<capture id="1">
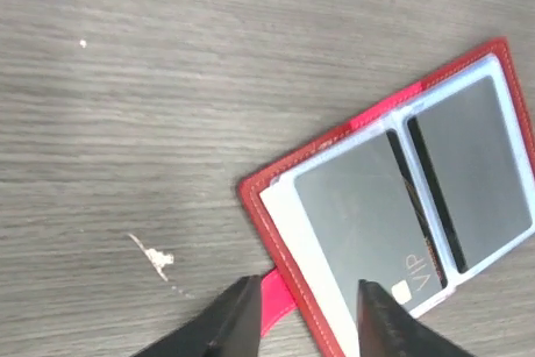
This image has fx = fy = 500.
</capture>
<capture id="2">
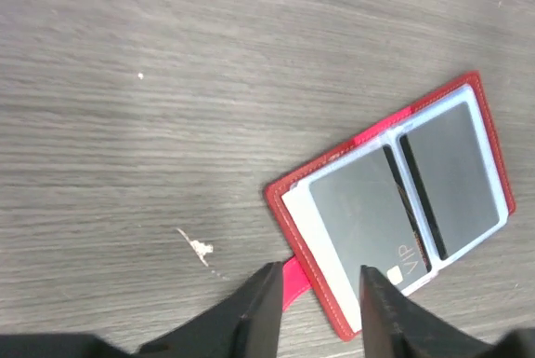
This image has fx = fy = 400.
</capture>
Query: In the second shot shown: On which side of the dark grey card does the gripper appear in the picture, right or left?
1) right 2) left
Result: 2
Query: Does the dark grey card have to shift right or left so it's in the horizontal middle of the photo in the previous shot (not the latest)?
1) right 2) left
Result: 2
